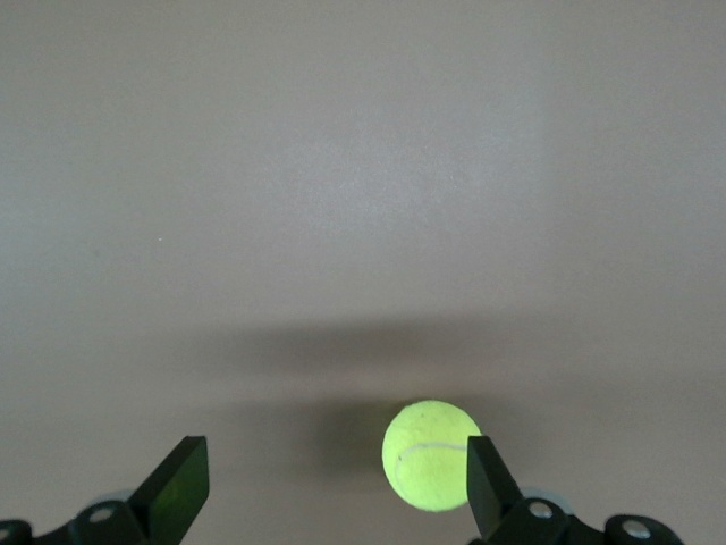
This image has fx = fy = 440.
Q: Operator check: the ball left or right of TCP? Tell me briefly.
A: Looks like right.
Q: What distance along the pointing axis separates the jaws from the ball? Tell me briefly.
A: 9.3 cm or so.
